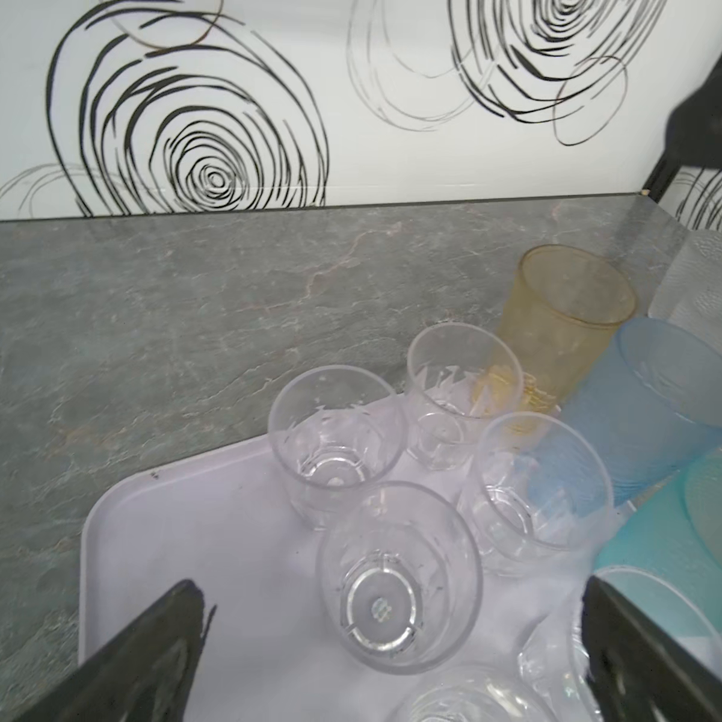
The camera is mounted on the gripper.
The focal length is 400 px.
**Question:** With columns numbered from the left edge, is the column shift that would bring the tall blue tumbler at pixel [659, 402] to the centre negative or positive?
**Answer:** Negative.

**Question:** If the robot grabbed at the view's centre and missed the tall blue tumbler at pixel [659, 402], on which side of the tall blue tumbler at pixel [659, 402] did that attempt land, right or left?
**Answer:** Left.

